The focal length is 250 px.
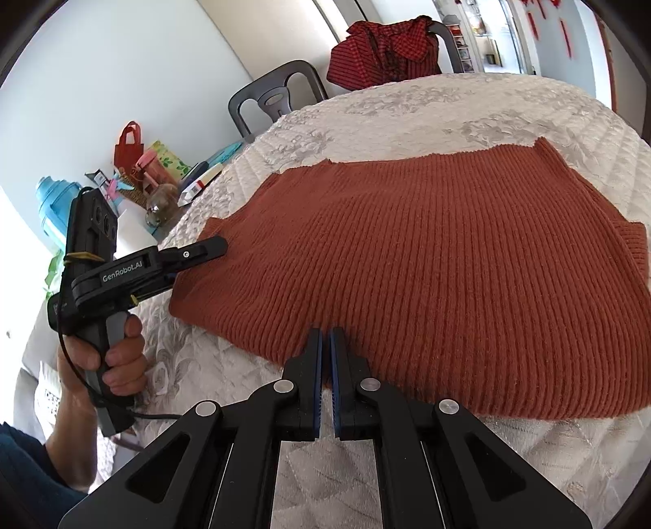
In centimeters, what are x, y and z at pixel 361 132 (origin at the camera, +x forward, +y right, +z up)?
(29.8, 5.1, 19.0)

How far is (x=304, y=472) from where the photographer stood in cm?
9.0

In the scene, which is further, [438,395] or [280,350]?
[280,350]

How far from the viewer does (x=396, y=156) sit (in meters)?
0.219

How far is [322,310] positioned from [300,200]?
114 millimetres

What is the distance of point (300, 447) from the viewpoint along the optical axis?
0.099m

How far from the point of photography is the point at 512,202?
0.366 ft

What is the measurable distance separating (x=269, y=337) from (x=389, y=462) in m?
0.099

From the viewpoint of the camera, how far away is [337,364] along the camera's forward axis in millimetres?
87

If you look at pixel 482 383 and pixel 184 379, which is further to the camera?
pixel 184 379

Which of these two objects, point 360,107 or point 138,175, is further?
point 138,175

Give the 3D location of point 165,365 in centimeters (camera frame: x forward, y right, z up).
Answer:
(17.8, -13.9, -8.1)

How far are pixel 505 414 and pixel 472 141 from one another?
227 millimetres

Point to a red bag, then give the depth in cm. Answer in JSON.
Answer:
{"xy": [130, 147], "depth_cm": 57.1}

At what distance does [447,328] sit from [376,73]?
2.765ft

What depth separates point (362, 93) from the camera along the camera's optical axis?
0.473 meters

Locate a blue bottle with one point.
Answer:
[55,204]

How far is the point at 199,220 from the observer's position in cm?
35.3

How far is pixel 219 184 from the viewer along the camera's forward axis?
424 millimetres
